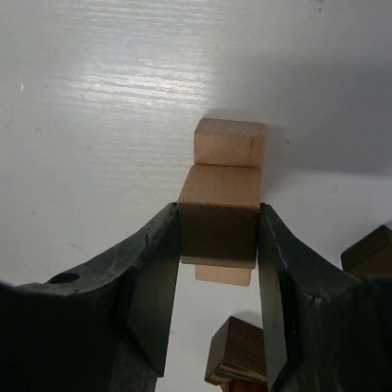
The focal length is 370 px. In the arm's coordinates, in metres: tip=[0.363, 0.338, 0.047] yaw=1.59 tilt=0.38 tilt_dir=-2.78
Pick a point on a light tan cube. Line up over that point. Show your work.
Light tan cube: at (219, 211)
Going straight down, the gripper lands at: (219, 212)
Gap right in the image ≈ 0.002 m
Gap up in the image ≈ 0.008 m
Image right, in the arm's axes = (cos(yaw), sin(yaw)) = (cos(1.59), sin(1.59)) = (-0.019, 1.000)
Image up, in the arm's axes = (-sin(yaw), cos(yaw)) = (-1.000, -0.019)
Move = gap right × image right + gap up × image up = 0.002 × (-0.019, 1.000) + 0.008 × (-1.000, -0.019) = (-0.008, 0.002) m
Goal = tip + move = (0.363, 0.338) + (-0.008, 0.002) = (0.355, 0.340) m
Length of the move = √((-0.008)² + 0.002²) = 0.008 m
Lined up before moving (within 0.02 m)? 0.008 < 0.02, so yes
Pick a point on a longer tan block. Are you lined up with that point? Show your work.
Longer tan block: at (228, 144)
Going straight down, the gripper lands at: (219, 212)
Gap right in the image ≈ 0.001 m
Gap up in the image ≈ 0.022 m
Image right, in the arm's axes = (cos(yaw), sin(yaw)) = (cos(1.59), sin(1.59)) = (-0.019, 1.000)
Image up, in the arm's axes = (-sin(yaw), cos(yaw)) = (-1.000, -0.019)
Move = gap right × image right + gap up × image up = 0.001 × (-0.019, 1.000) + 0.022 × (-1.000, -0.019) = (-0.022, 0.001) m
Goal = tip + move = (0.363, 0.338) + (-0.022, 0.001) = (0.341, 0.339) m
Length of the move = √((-0.022)² + 0.001²) = 0.022 m
Lined up (within 0.02 m)? 0.022 ≥ 0.02, so no
